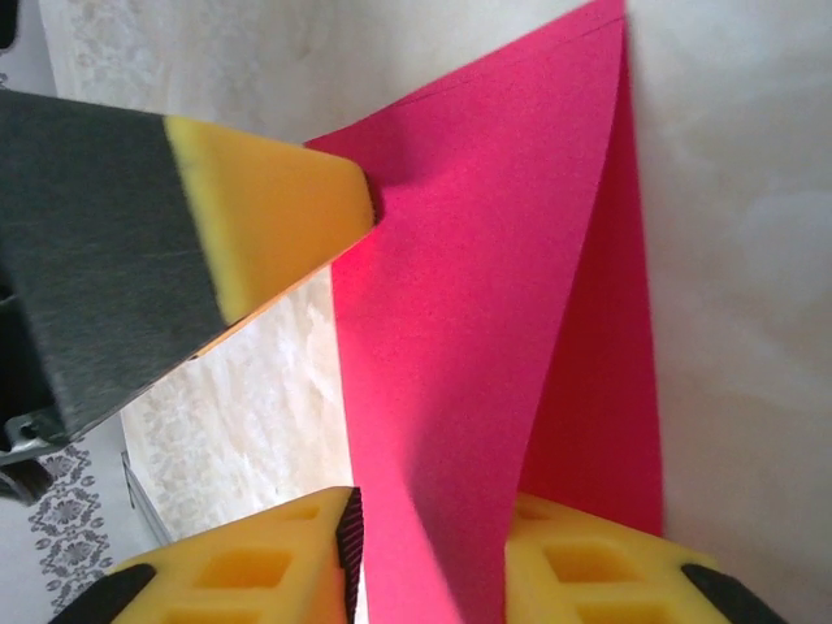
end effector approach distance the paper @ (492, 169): 1.3 inches
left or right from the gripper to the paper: right
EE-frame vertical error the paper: up by 2.2 inches
